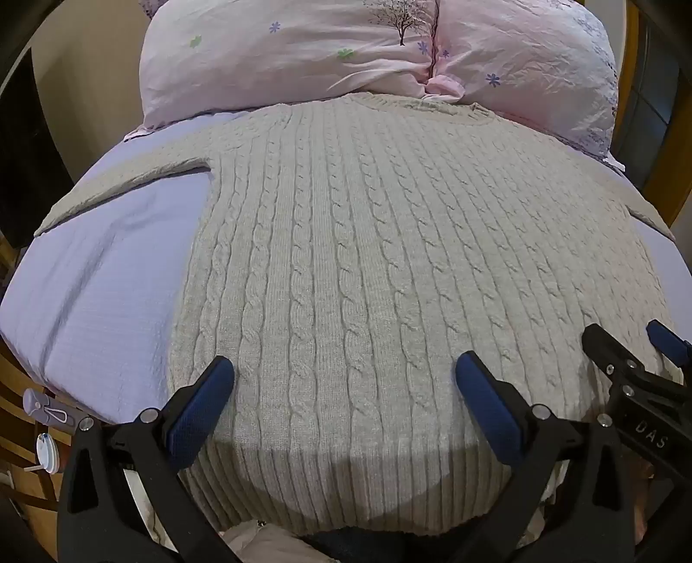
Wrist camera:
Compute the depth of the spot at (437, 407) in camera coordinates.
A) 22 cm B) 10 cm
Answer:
B
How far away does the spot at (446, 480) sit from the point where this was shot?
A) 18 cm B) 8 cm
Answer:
B
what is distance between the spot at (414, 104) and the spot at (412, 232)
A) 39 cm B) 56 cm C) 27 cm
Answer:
C
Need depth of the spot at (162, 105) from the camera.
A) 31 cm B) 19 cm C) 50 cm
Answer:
A
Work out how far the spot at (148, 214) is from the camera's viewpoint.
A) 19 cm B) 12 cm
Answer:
A
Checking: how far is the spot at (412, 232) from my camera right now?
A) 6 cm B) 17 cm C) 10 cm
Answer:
B
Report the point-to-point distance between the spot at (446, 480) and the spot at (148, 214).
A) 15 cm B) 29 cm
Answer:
B
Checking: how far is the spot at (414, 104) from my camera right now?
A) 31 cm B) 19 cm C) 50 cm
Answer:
A
